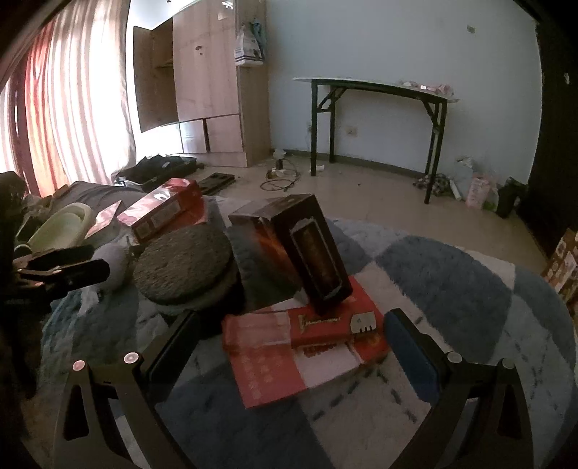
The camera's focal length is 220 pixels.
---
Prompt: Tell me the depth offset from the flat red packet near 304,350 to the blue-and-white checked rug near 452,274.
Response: ~0.050 m

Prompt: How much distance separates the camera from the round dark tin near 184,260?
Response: ~0.131 m

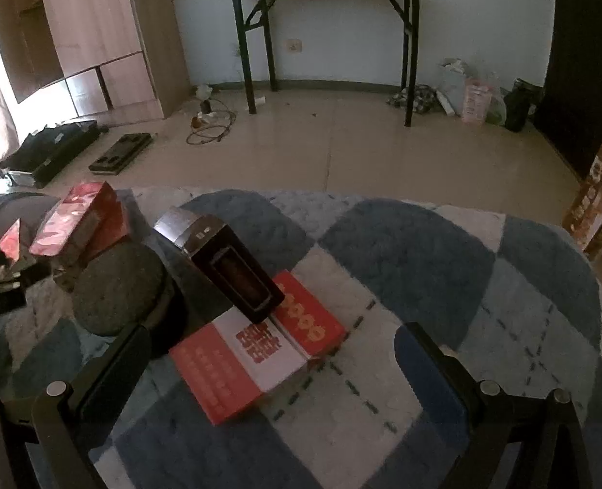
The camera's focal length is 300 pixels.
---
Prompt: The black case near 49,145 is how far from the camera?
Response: ~1.327 m

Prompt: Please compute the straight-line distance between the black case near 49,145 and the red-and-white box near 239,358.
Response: ~2.013 m

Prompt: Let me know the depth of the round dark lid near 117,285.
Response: ~0.175 m

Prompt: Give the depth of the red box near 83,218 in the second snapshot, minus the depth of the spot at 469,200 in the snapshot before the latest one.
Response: -1.060 m

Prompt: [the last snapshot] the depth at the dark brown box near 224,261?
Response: ~0.143 m

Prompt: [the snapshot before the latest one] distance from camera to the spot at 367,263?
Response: ~0.182 m

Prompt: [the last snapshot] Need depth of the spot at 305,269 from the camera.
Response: ~0.234 m

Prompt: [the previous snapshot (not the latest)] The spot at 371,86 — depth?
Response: ~1.108 m

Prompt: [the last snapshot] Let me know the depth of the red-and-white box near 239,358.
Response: ~0.169 m

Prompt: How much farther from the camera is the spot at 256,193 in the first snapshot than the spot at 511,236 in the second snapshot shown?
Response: 1.159 m

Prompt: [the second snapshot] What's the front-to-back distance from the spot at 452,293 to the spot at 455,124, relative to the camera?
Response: ~1.261 m

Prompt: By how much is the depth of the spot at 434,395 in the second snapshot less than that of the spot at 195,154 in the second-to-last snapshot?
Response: 1.812 m

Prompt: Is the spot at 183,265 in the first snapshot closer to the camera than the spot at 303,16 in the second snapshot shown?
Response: yes

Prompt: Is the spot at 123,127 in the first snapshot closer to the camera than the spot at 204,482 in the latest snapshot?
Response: no

